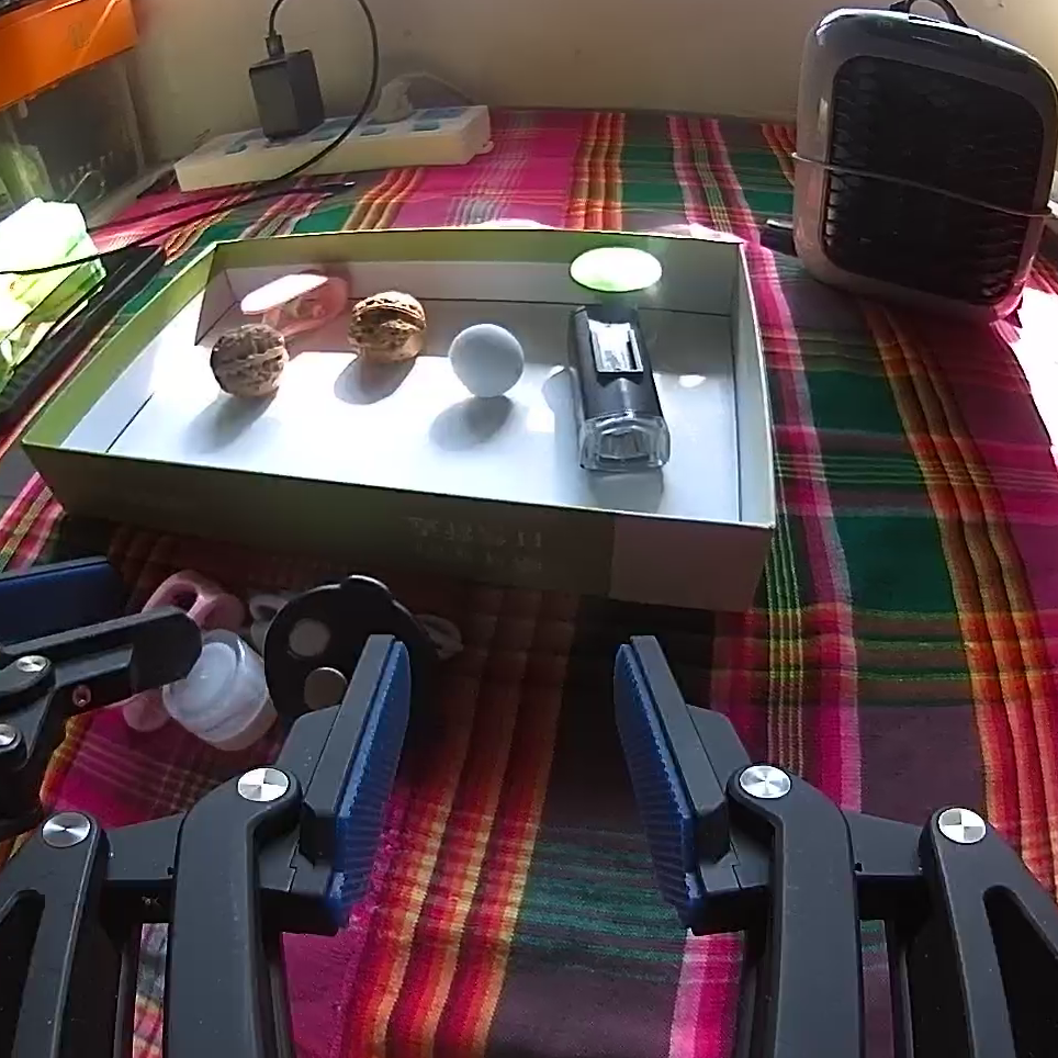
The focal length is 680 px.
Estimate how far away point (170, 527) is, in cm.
20.4
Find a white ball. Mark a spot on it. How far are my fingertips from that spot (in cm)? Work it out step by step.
Where the fingertips would meet: pixel (510, 670), depth: about 12.9 cm
White ball: pixel (483, 355), depth: about 22.6 cm
Ahead = object depth - fingertip depth = 22.6 - 12.9 = 9.7 cm
Right of the fingertips: about -0.8 cm
Down from the fingertips: about -8.0 cm
Straight-line distance = sqrt(ahead^2 + right^2 + down^2) = sqrt(9.7^2 + (-0.8)^2 + (-8.0)^2) = 12.6 cm
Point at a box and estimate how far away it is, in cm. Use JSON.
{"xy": [434, 494], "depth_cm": 15.9}
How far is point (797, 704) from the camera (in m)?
0.150
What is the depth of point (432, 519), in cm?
16.7
